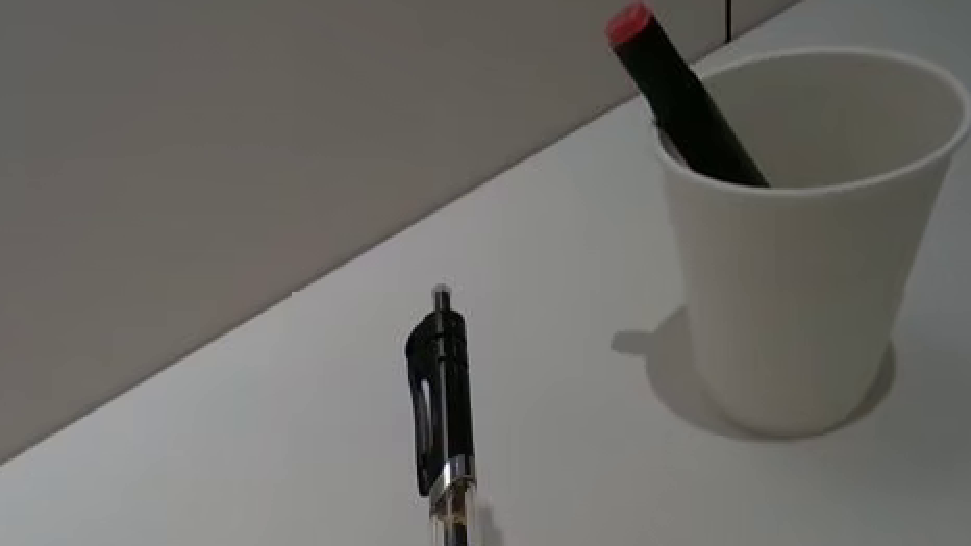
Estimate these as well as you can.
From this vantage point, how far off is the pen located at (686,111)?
10.1 inches.

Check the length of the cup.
5.0 inches.

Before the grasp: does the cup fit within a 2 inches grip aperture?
Nope.

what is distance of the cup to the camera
9.4 inches.

